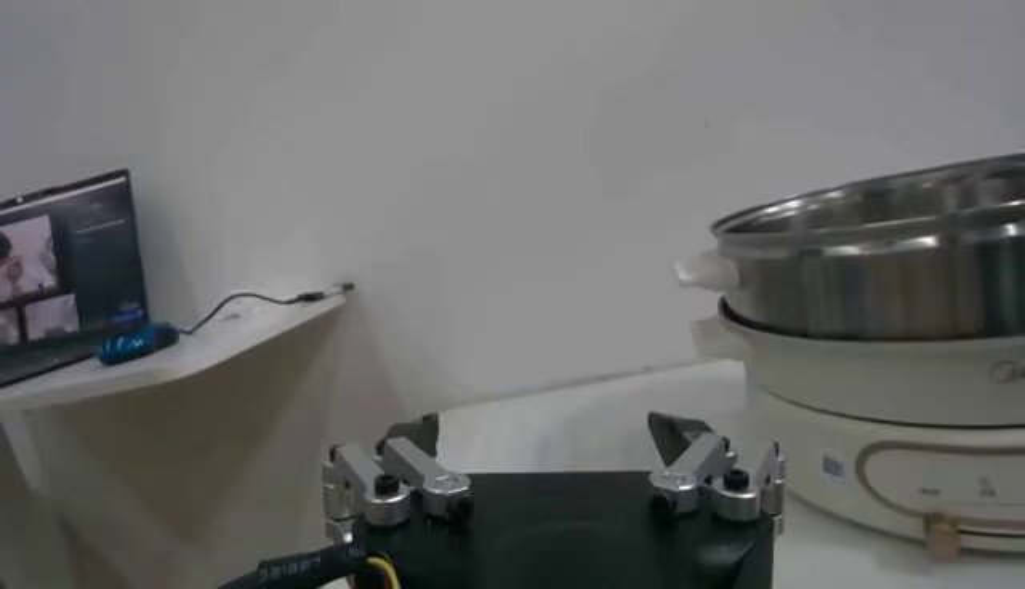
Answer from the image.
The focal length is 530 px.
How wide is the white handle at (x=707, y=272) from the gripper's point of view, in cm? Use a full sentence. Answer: The real-world width of the white handle at (x=707, y=272) is close to 4.2cm.
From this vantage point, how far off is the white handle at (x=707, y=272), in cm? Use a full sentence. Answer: Relative to the camera, the white handle at (x=707, y=272) sits at a depth of 42.3cm.
